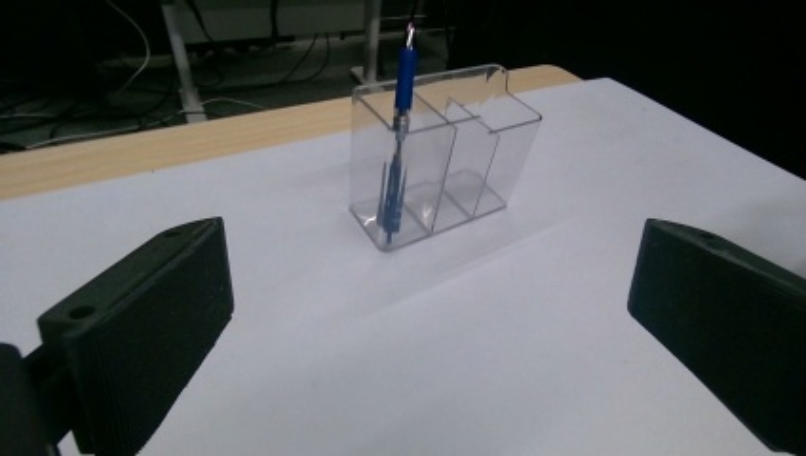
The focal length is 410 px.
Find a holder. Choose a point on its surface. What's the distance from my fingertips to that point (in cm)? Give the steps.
Where the fingertips would meet: pixel (439, 235), depth ≈ 11.2 cm
Holder: pixel (438, 158), depth ≈ 26.7 cm
Ahead = object depth - fingertip depth = 26.7 - 11.2 = 15.5 cm
Right of the fingertips ≈ 1.3 cm
Down from the fingertips ≈ -4.7 cm
Total distance = √(ahead² + right² + down²) = √(15.5² + 1.3² + (-4.7)²) = 16.2 cm
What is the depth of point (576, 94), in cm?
54.3
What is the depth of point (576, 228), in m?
0.35
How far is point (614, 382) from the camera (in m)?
0.25
